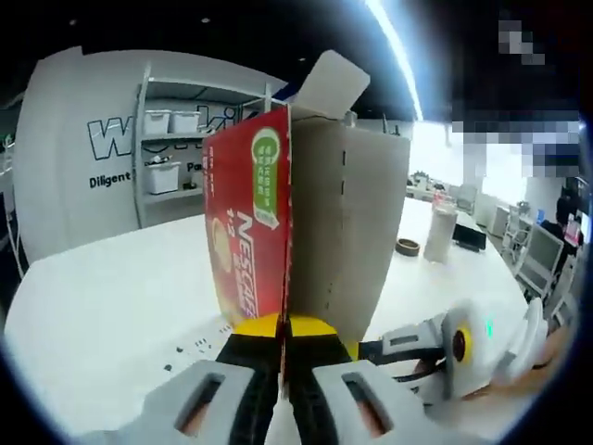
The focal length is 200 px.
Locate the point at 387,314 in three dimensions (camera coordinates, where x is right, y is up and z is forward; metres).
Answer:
(0.162, -0.149, 0.272)

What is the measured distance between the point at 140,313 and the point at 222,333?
0.154m

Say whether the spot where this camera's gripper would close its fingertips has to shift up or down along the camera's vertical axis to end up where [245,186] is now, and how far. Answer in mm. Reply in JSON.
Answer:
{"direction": "up", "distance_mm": 74}

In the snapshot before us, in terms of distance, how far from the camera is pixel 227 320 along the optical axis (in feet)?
0.803

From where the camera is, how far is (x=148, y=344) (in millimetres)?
178

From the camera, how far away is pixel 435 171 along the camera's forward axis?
419.9cm

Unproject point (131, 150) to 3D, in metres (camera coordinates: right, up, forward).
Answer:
(-1.777, 0.830, 1.521)

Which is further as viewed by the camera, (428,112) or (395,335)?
(428,112)

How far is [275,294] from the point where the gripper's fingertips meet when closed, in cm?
1.8

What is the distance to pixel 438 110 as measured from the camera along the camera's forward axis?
10.660ft

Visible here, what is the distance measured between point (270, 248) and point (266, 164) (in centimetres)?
4.5

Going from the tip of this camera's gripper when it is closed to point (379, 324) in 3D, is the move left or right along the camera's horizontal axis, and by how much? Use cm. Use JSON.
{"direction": "right", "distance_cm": 14.0}

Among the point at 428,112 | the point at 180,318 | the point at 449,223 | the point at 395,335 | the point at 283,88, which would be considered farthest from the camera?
the point at 428,112

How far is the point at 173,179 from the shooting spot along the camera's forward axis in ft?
5.173

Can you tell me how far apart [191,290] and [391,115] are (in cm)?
610.7

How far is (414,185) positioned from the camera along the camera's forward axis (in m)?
2.977

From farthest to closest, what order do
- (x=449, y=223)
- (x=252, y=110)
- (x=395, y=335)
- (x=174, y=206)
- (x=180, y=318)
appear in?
(x=252, y=110) > (x=174, y=206) > (x=449, y=223) > (x=180, y=318) > (x=395, y=335)

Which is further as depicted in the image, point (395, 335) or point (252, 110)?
point (252, 110)

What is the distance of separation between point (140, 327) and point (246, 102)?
2.793 metres

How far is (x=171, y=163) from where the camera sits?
1.485m

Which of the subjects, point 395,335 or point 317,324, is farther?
point 395,335

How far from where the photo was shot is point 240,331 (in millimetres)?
87

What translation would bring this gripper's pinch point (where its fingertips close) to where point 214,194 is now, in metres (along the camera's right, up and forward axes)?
(-0.064, 0.077, 0.037)

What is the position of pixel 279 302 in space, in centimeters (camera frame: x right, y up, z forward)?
(-0.6, -4.6, 10.9)

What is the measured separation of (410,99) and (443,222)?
4.530m

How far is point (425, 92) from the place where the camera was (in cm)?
256.5

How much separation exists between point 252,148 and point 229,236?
77mm
